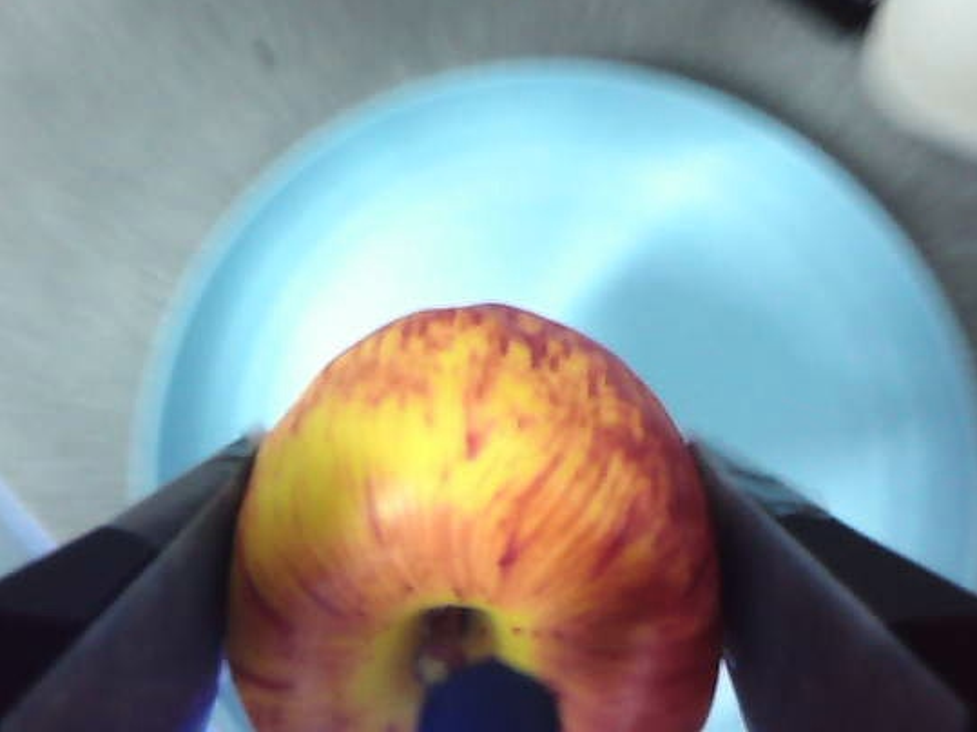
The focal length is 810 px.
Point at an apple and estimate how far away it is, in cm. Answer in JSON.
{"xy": [475, 491], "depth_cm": 8.8}
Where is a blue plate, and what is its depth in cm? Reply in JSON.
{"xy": [620, 202], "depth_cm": 21.5}
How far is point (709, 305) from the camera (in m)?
0.21
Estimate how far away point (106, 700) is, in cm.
8.2
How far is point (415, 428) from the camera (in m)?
0.09
